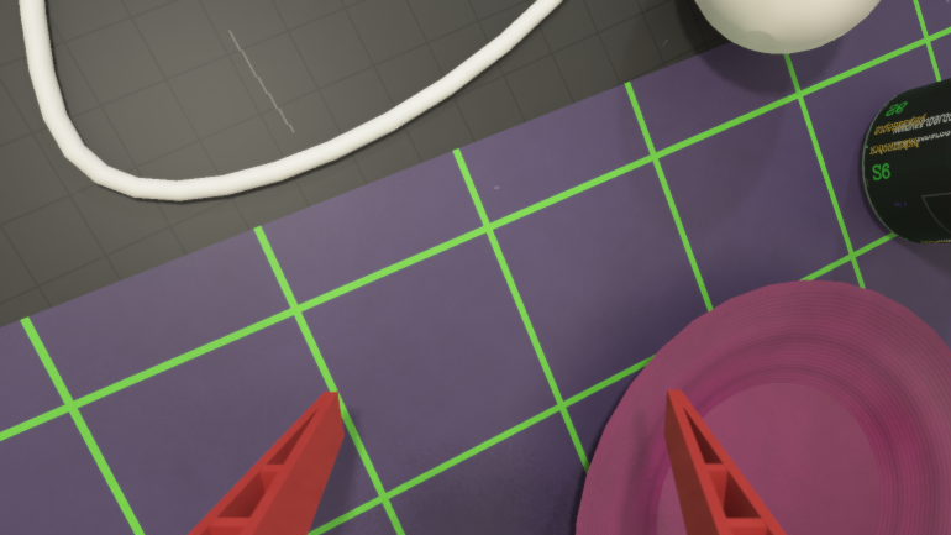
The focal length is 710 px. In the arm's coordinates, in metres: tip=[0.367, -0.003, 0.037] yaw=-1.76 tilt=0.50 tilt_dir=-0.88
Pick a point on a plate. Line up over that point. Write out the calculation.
Plate: pixel (810, 444)
Going straight down, the gripper lands at: (458, 380)
Offset right in the picture ≈ 0.118 m
Offset up in the picture ≈ -0.026 m
Picture right, in the arm's axes = (cos(yaw), sin(yaw)) = (cos(-1.76), sin(-1.76)) = (-0.188, -0.982)
Picture up, in the arm's axes = (-sin(yaw), cos(yaw)) = (0.982, -0.188)
Move = offset right * picture right + offset up * picture up = 0.118 * (-0.188, -0.982) + (-0.026) * (0.982, -0.188) = (-0.048, -0.111) m
Target = tip + move = (0.367, -0.003) + (-0.048, -0.111) = (0.319, -0.114) m
Length of the move = sqrt((-0.048)^2 + (-0.111)^2) = 0.121 m
Lined up before moving (within 0.02 m)? 0.121 >= 0.02, so no
